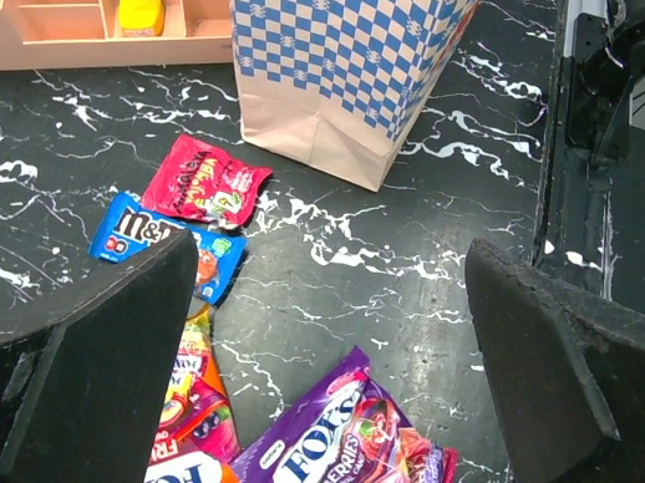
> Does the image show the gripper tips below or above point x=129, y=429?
Above
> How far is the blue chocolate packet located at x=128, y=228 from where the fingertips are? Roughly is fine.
About 35 centimetres
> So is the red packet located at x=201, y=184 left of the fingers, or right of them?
Left
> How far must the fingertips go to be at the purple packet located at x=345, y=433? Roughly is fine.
About 29 centimetres
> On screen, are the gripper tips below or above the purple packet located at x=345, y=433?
Above
